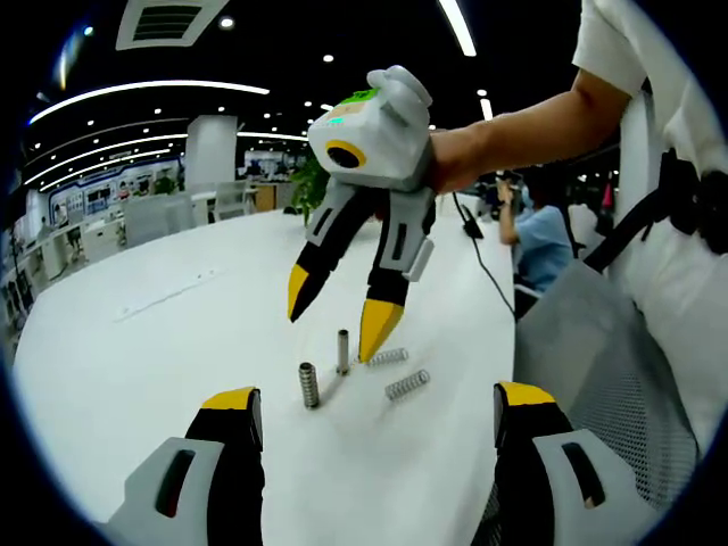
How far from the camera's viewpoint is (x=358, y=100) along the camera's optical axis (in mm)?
122

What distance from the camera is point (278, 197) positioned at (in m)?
4.235

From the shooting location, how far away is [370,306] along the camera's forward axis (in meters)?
0.169

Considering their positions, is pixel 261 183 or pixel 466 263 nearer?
pixel 466 263

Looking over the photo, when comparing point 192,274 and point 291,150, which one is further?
point 291,150

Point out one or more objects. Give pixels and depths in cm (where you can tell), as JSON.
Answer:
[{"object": "grey mesh chair", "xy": [602, 363]}, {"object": "bare upright pin", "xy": [342, 352], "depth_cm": 24.9}, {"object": "sprung pin", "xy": [308, 383], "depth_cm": 19.7}]

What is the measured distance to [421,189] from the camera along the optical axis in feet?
0.538

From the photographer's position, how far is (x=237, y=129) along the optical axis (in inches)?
168.84

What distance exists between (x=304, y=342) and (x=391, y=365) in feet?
0.394

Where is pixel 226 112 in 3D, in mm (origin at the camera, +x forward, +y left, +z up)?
(3798, 3363, 3819)

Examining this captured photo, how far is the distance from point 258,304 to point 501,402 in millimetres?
389

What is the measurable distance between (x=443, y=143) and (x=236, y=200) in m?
3.113

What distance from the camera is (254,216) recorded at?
1.053 metres

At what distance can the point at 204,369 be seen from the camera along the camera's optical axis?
0.753 ft

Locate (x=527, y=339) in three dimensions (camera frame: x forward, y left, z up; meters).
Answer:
(0.328, -0.253, -0.101)

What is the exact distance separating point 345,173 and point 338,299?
280 millimetres

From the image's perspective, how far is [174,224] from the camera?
102.4cm

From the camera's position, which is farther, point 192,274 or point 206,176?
point 206,176
